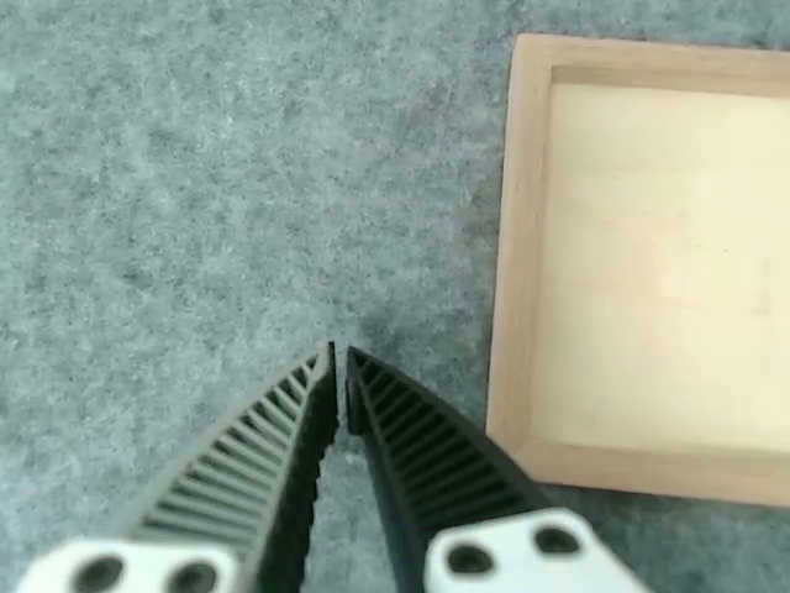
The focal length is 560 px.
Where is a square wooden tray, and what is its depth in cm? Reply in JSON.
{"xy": [640, 351], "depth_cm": 15.0}
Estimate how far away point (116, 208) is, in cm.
16.6
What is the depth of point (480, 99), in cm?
16.7
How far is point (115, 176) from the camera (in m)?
0.17
